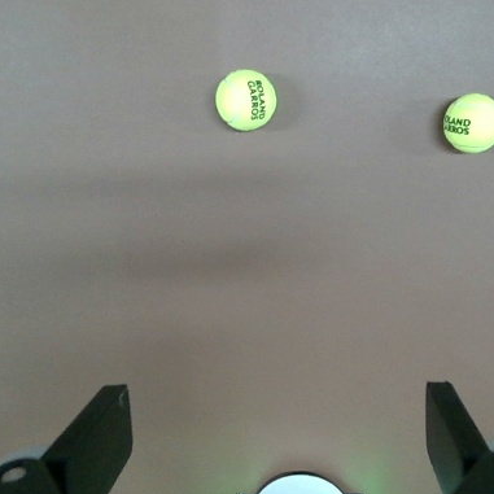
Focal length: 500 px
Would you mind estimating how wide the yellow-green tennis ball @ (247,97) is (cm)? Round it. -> Best guess: 7 cm.
